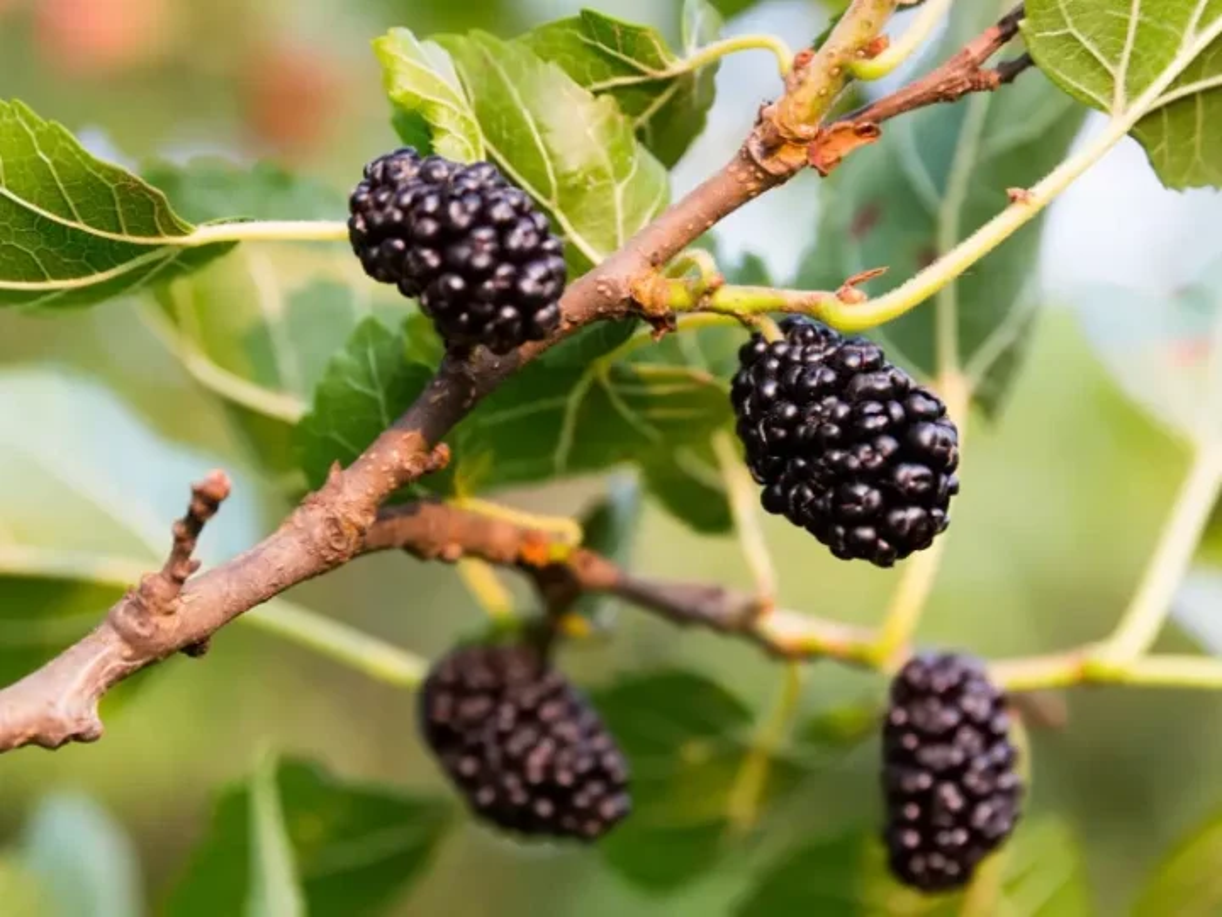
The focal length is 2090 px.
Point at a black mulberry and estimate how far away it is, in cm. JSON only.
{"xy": [846, 442], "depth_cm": 15.9}
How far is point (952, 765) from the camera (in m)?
0.20
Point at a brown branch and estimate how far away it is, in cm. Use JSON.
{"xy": [608, 578], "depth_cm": 20.8}
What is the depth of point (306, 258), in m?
0.23
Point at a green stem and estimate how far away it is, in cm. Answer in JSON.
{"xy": [340, 642], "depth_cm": 22.8}
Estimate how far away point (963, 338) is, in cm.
21.7
